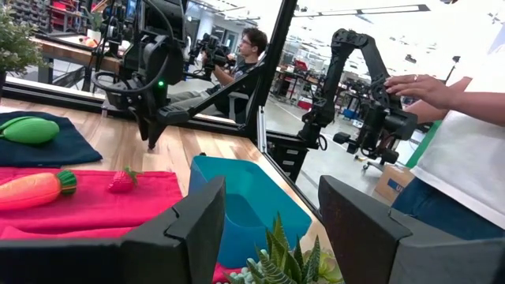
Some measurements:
Shifting my gaze from the carrot to the strawberry near 123,184 in this shot, do my eyes move right or left? -> right
Is the strawberry near 123,184's center x pixel coordinate greater than the carrot's? -> yes
In an unaltered print of this photo, which half, right or left, should you tell a friend to check for the part of the red cloth near 97,213? -> left
Starting from the centre of the picture, which direction leads toward the red cloth near 97,213, right or left? -> left
